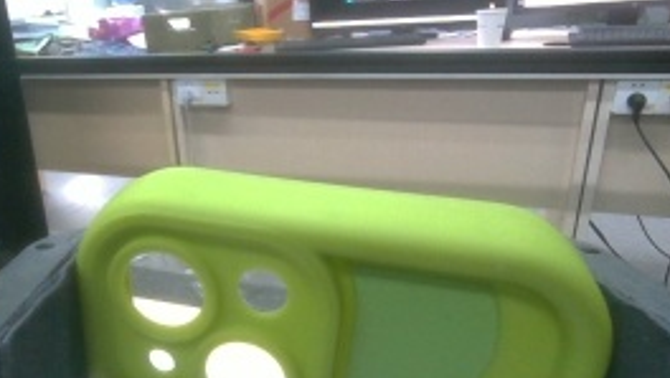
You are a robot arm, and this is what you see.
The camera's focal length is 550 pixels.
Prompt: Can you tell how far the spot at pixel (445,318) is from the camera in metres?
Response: 0.08 metres

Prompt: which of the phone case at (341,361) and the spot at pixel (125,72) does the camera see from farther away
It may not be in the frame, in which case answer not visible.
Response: The spot at pixel (125,72)

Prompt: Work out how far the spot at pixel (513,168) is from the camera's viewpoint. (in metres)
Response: 1.57 metres

